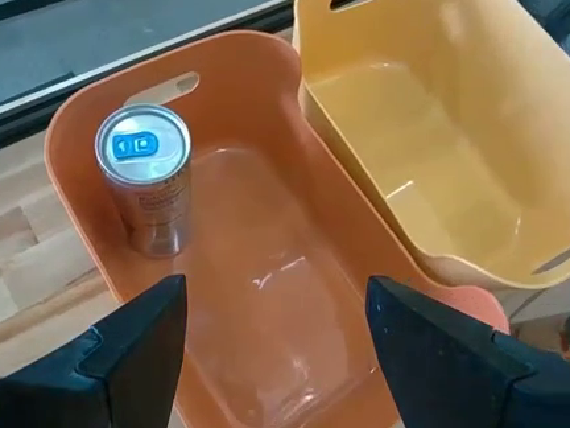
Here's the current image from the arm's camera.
Operator: depth of the red bin at (x=211, y=308)
Robot: 334 millimeters
Operator: Could you check if the surface at (x=542, y=12) is closer to the camera than 800 millimeters?
Robot: Yes
Operator: What's the range from the camera to the surface at (x=206, y=52)?
Robot: 295 millimeters
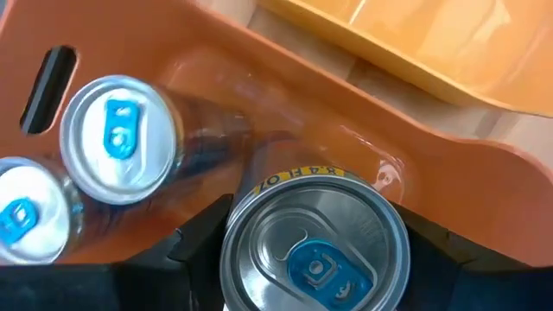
Operator: depth of the surface at (x=0, y=153)
Robot: 157 millimeters
Operator: Could you check if the surface at (x=116, y=69) is closer to the camera than 130 millimeters?
Robot: No
Operator: What's the range from the camera to the blue-tabbed soda can at (x=315, y=250)?
Robot: 76 millimeters
